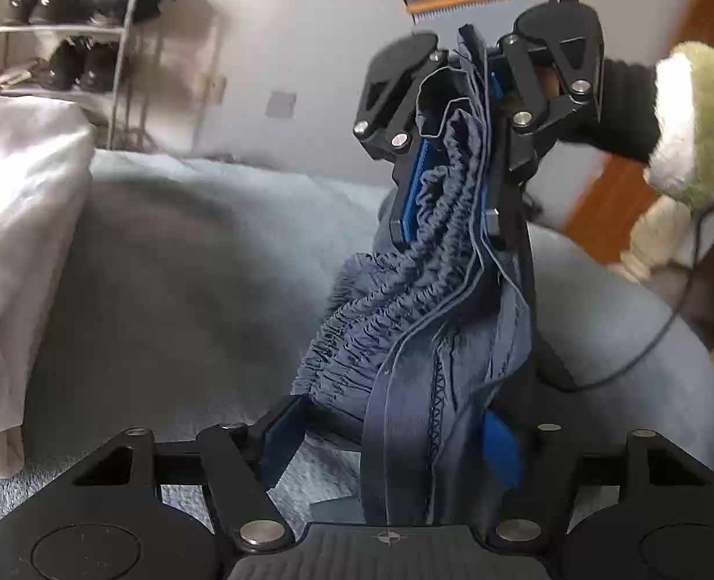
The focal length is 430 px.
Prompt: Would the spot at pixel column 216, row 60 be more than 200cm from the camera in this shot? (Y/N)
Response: N

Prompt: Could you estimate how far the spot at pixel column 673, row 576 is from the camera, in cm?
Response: Roughly 3.8cm from the viewpoint.

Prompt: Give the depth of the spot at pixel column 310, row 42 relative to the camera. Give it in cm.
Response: Maybe 119.5cm.

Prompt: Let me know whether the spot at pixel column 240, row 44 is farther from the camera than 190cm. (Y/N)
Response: N

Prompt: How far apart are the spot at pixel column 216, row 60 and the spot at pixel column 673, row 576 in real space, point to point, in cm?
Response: That's roughly 140.4cm.

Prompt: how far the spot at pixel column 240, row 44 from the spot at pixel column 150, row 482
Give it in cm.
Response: Just about 135.1cm.

